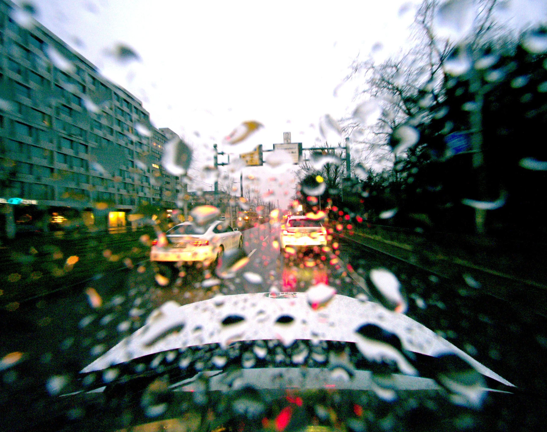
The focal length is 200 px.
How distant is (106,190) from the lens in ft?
140

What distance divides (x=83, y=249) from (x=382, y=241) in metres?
14.3

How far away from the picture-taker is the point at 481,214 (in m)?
5.55

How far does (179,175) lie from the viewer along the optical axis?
40.5 feet

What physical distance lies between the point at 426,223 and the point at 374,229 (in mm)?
2331

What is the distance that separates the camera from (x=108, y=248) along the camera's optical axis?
10014 millimetres

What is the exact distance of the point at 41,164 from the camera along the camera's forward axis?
31.7 meters

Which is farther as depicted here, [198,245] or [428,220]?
[428,220]

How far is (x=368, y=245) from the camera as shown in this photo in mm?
9516

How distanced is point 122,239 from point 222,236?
11.8m

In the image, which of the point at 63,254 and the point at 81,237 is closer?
the point at 63,254

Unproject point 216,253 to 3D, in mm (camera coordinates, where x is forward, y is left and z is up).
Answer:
(5706, 1701, -1057)

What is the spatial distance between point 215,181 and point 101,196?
128 feet

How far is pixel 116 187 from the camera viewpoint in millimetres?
45092

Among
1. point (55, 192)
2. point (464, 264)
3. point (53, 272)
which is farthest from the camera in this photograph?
point (55, 192)

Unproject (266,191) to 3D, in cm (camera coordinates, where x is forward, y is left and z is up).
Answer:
(1707, 91, 189)

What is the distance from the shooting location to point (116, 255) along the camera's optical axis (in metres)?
7.93

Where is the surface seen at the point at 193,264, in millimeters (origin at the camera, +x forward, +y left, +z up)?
(4921, 2017, -1180)

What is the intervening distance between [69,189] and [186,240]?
46112mm

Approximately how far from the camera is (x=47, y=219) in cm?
3364

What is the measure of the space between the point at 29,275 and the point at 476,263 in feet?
37.4

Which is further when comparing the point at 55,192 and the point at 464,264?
the point at 55,192

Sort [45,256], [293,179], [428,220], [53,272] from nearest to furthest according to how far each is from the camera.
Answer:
1. [53,272]
2. [45,256]
3. [428,220]
4. [293,179]
